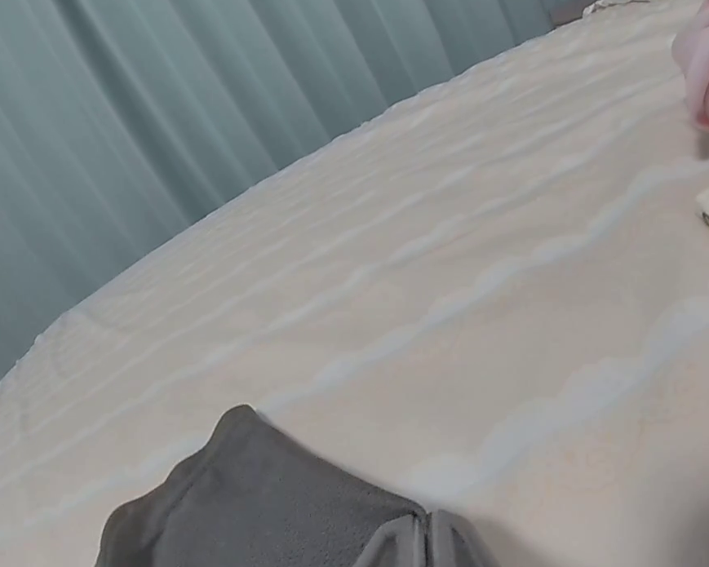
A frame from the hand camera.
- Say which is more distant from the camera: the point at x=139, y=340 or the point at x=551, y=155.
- the point at x=139, y=340
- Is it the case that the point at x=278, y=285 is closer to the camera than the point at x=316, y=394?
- nope
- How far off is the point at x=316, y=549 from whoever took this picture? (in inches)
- 4.0 inches
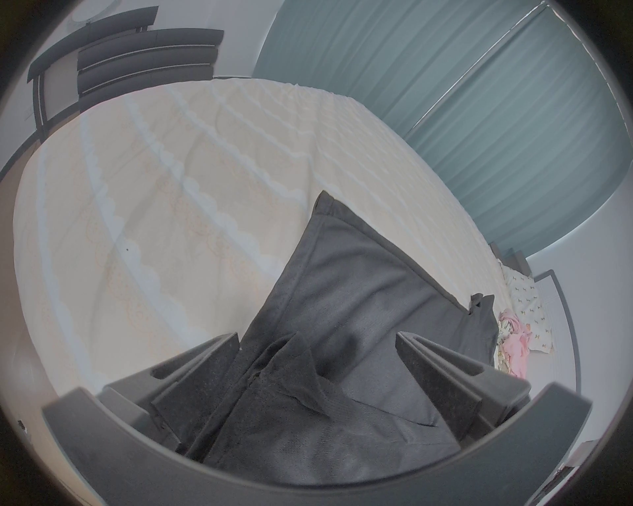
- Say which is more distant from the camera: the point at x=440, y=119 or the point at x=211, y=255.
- the point at x=440, y=119
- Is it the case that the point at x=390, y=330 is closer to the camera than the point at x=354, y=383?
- nope
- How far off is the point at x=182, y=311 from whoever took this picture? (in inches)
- 3.7 inches
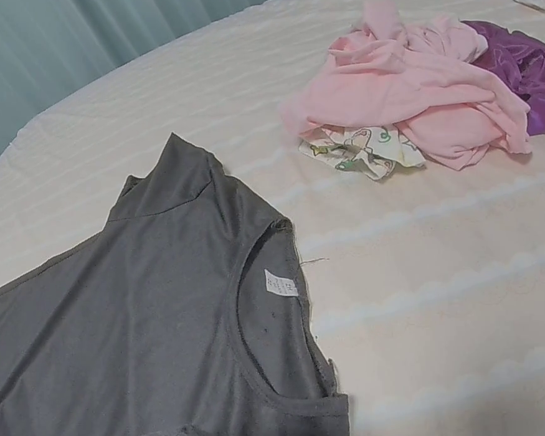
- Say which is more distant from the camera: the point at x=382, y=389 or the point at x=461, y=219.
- the point at x=461, y=219
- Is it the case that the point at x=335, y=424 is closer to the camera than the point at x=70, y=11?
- yep
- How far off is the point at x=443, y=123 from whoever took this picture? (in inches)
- 12.9 inches
